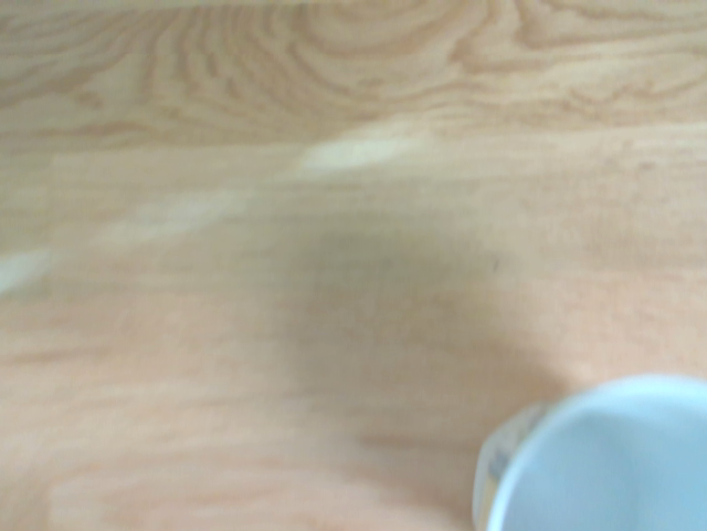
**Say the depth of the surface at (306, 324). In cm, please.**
Around 22.3 centimetres.

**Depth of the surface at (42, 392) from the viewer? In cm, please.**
Around 21.9 centimetres.

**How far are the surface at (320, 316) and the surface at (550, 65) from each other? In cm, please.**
Around 11.8 centimetres.

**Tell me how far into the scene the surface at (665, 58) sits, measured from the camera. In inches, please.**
Around 9.3 inches.

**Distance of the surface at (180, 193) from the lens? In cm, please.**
Around 22.7 centimetres.

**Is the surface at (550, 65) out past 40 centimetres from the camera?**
No.

